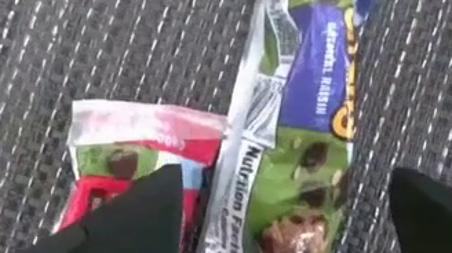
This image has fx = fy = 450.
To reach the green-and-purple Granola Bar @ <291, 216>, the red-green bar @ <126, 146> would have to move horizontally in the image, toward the right.
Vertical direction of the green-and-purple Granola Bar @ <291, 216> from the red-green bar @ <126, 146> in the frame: down
